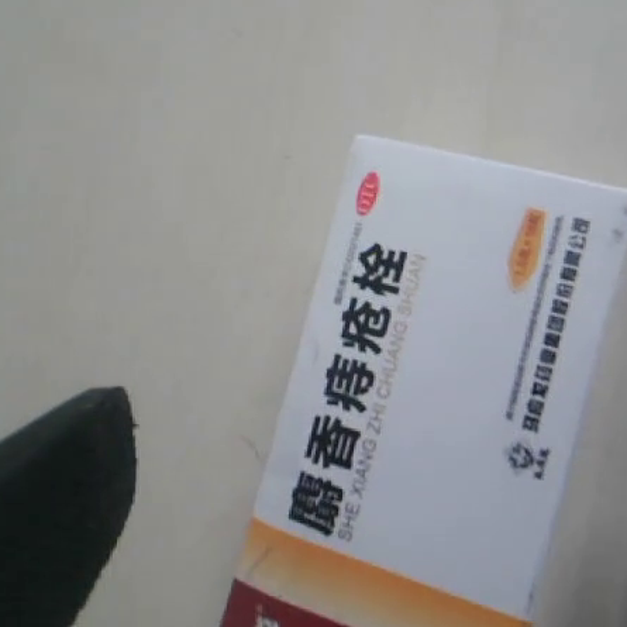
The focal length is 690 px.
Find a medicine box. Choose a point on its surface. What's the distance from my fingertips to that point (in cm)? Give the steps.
Where the fingertips would meet: at (418, 442), depth ~ 12.0 cm
Medicine box: at (440, 417), depth ~ 12.9 cm
Ahead = object depth - fingertip depth = 12.9 - 12.0 = 0.9 cm
Right of the fingertips ~ 0.4 cm
Down from the fingertips ~ -0.2 cm
Distance = sqrt(ahead**2 + right**2 + down**2) = sqrt(0.9**2 + 0.4**2 + (-0.2)**2) = 1.0 cm
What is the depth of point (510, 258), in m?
0.128
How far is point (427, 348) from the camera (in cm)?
13.0
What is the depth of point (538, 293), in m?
0.127
